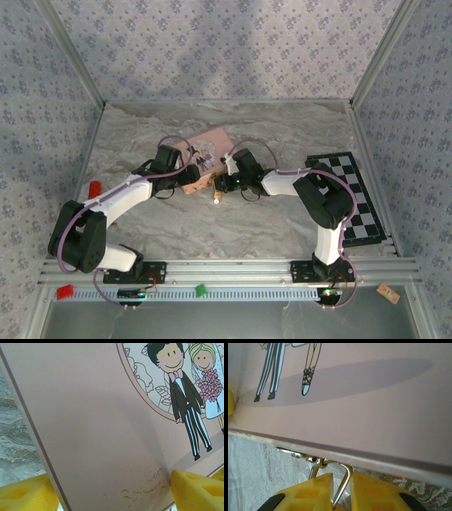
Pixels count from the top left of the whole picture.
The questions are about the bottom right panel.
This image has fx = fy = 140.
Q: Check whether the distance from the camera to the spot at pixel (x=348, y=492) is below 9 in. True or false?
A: true
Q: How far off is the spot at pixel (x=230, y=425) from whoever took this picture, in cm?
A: 8.6 cm
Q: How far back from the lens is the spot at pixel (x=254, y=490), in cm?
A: 21.3 cm
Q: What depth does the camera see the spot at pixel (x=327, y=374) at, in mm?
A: 46 mm
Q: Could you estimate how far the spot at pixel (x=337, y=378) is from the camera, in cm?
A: 4.4 cm
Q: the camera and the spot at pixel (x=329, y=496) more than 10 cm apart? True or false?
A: false
